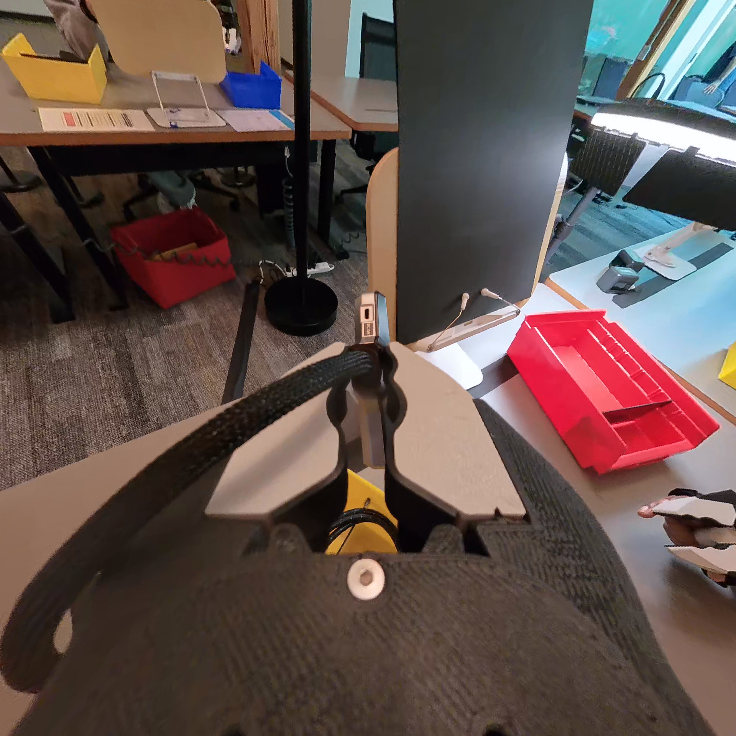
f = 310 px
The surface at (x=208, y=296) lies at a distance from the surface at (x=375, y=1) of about 4238 millimetres.
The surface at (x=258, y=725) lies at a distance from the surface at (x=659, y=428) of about 772 millimetres.
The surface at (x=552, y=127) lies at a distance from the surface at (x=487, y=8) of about 164 millimetres.
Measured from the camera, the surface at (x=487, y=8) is 282 millimetres away.
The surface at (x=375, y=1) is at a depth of 3439 millimetres.
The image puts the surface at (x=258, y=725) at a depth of 37 millimetres.
